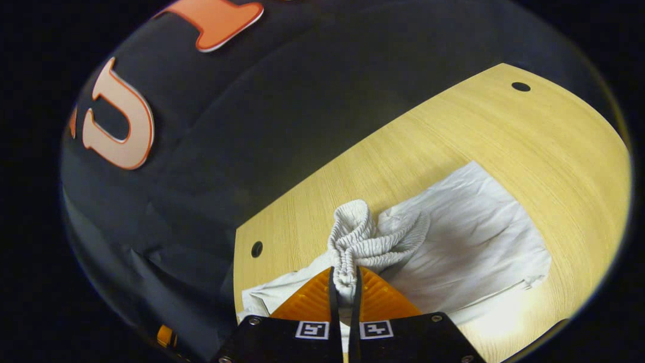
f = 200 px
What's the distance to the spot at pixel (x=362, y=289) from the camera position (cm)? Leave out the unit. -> 10.0
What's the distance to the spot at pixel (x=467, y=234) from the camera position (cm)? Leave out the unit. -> 20.8
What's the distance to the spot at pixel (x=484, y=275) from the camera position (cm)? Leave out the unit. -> 15.1
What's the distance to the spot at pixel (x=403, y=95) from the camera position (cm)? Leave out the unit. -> 42.3
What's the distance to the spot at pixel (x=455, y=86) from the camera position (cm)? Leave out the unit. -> 41.1
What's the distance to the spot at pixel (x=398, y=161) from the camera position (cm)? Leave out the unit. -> 39.4
